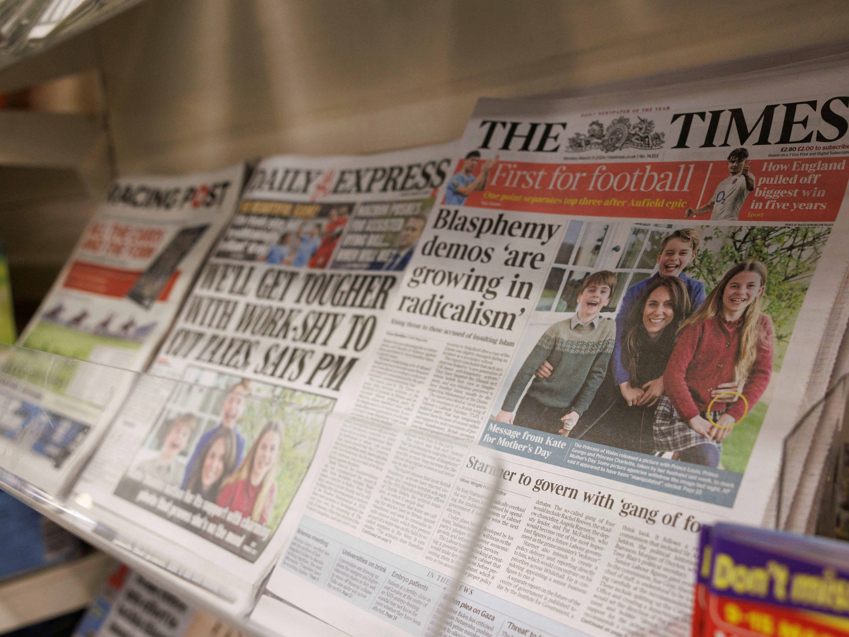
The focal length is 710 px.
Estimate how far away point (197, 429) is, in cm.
43.1
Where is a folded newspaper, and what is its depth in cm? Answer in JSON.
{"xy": [268, 369], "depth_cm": 54.8}
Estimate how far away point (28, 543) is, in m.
0.768
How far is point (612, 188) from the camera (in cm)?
44.4
